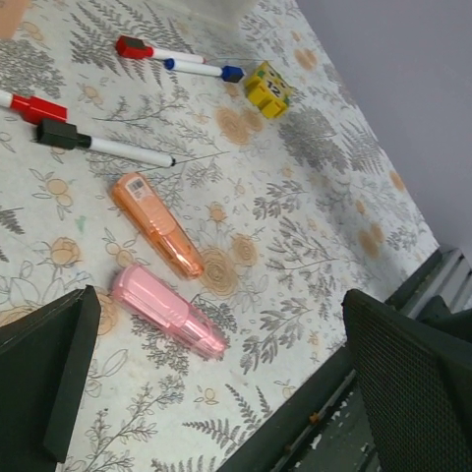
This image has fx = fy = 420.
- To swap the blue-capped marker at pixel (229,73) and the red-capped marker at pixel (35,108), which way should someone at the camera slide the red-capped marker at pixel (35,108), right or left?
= right
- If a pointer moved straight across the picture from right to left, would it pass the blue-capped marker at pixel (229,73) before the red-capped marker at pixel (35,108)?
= yes
